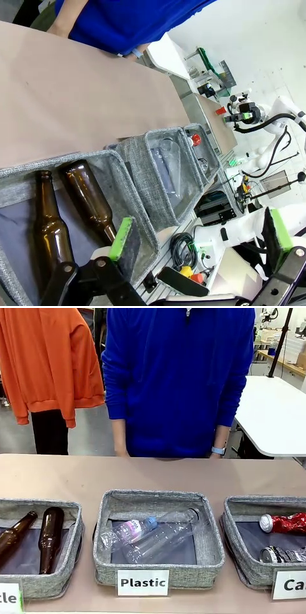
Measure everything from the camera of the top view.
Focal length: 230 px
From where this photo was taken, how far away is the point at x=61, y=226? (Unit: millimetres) 301
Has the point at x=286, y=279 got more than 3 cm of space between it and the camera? Yep
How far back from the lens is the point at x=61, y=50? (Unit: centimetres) 51.9
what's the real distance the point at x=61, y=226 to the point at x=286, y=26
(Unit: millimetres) 3951
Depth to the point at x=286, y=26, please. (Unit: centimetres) 281.3
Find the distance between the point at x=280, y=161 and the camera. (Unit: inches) 121.5
